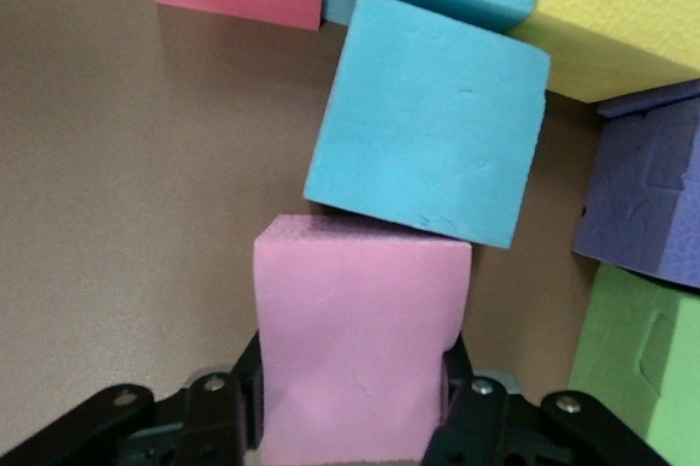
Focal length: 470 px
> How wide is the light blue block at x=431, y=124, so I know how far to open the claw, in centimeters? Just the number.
5.9
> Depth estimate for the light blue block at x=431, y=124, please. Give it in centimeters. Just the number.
12.8
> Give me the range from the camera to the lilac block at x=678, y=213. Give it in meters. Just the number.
0.143
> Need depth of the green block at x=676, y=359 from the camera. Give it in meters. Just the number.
0.145
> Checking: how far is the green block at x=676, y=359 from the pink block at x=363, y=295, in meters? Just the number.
0.102
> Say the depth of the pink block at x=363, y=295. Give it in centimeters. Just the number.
12.6
